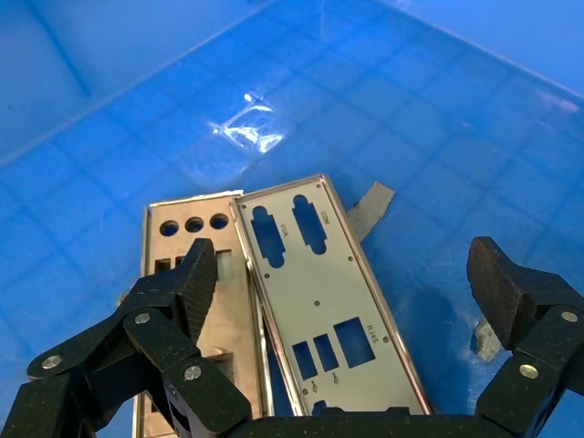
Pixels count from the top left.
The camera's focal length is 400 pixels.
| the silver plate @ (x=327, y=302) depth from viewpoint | 6.3 inches |
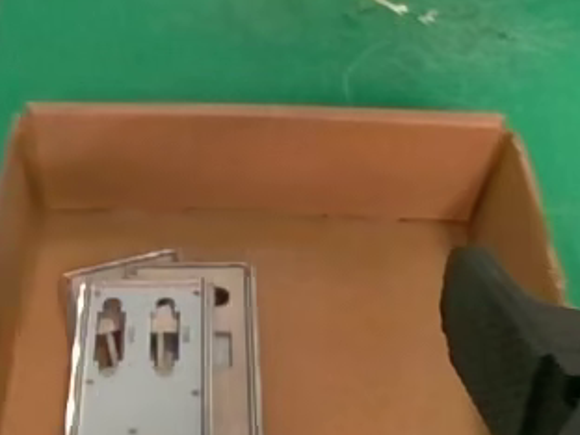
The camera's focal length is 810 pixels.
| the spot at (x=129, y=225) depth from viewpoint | 12.7 inches |
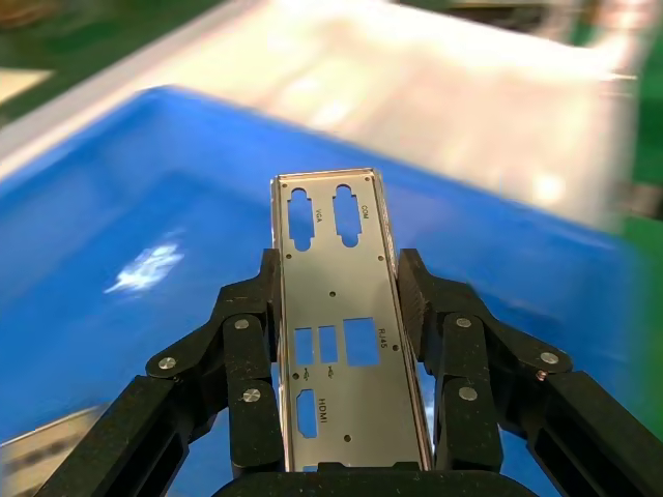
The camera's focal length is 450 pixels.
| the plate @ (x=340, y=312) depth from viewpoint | 6.2 inches |
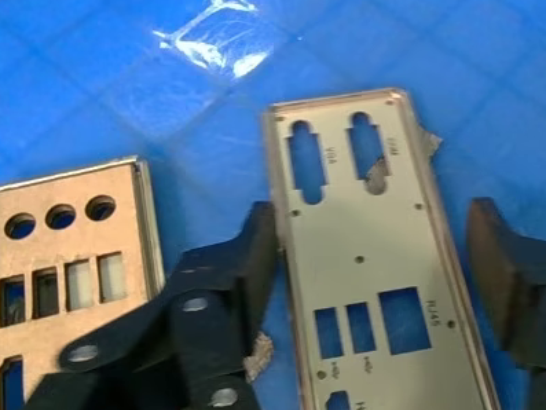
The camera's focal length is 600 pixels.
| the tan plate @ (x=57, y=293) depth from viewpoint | 6.5 inches |
